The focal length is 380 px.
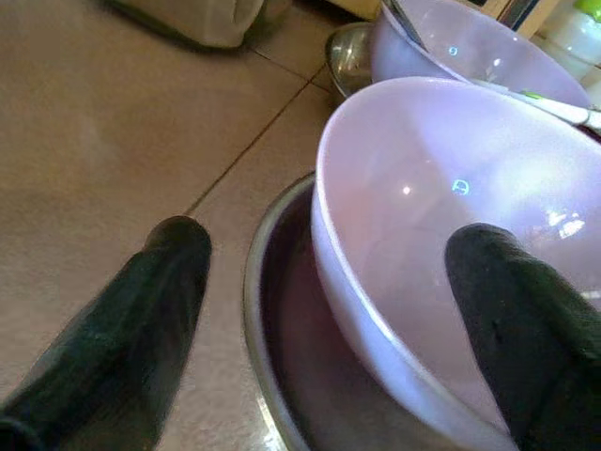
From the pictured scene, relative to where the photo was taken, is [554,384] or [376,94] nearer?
[554,384]

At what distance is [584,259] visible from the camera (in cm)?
14.9

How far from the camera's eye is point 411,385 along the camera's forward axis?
84mm

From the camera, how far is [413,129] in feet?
0.502

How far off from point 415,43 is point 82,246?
18.3cm

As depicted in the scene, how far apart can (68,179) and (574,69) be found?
1.364 feet

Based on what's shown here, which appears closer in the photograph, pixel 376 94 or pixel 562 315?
pixel 562 315

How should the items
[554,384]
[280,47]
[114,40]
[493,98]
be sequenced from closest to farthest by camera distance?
[554,384] < [493,98] < [114,40] < [280,47]

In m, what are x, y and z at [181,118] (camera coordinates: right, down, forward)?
(-0.066, -0.059, 0.208)

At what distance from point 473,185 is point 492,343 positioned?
10.3 centimetres

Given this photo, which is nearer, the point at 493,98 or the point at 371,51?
the point at 493,98

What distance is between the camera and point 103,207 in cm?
15.9

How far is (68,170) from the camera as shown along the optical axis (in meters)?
0.165

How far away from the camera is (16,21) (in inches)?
8.53

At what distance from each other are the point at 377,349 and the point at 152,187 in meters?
0.130

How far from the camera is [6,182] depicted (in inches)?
6.02

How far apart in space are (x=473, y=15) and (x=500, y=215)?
188mm

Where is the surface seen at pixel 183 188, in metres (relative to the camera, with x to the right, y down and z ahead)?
(-0.056, -0.018, 0.179)

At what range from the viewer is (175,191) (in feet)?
0.578

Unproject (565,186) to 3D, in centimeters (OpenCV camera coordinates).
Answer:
(11.0, -1.7, 15.6)

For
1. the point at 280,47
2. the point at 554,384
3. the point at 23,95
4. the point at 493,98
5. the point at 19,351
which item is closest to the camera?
the point at 554,384

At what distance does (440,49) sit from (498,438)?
26.4cm

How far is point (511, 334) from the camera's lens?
7.2cm
